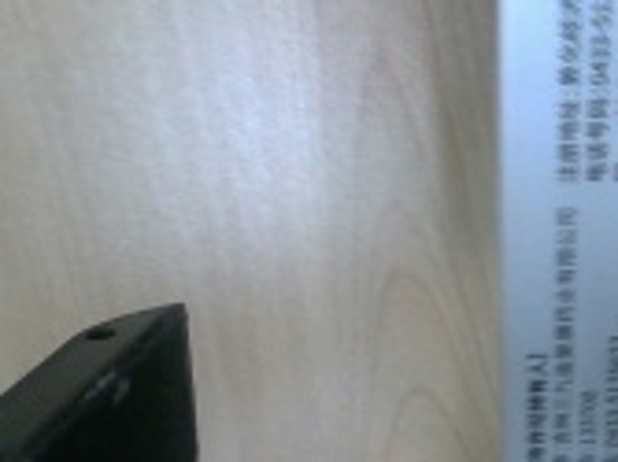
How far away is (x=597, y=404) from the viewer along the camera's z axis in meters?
0.084

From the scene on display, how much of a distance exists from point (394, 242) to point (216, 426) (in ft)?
0.218

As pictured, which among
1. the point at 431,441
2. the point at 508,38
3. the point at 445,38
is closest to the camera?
the point at 508,38

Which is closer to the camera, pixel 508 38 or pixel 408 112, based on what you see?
pixel 508 38

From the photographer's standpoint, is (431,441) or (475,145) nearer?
(475,145)

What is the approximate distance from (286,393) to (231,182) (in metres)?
0.052

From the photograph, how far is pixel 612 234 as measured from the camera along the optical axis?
8.0cm

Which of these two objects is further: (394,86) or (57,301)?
(57,301)

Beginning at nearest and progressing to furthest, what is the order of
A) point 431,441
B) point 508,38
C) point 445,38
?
point 508,38, point 445,38, point 431,441

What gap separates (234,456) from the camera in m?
0.203

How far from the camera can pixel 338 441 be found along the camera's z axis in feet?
0.643

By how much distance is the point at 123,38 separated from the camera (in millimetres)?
182

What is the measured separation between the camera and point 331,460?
198mm

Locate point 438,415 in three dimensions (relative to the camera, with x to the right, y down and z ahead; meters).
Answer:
(0.031, 0.044, 0.188)

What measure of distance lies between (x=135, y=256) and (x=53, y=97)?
0.125 ft

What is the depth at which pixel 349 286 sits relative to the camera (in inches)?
7.27

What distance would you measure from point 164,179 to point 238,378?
5.0 centimetres

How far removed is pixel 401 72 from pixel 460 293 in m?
0.050

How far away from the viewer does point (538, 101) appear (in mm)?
78

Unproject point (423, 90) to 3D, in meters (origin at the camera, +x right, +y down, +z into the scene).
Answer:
(0.024, -0.029, 0.170)

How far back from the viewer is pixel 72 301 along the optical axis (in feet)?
0.660

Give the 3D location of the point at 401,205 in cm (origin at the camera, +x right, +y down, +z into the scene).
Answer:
(2.1, -0.6, 17.7)

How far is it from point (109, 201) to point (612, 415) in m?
0.136
